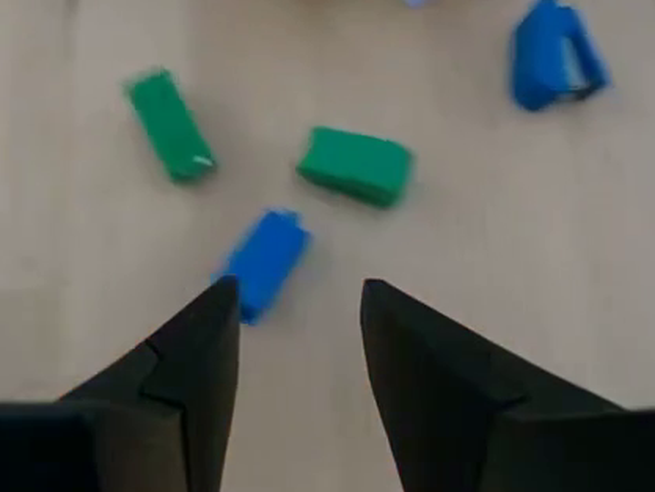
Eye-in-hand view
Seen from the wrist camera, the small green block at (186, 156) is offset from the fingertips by 3.6 cm left.
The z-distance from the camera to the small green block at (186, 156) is 17.8 cm.
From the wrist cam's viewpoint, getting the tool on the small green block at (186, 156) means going up.
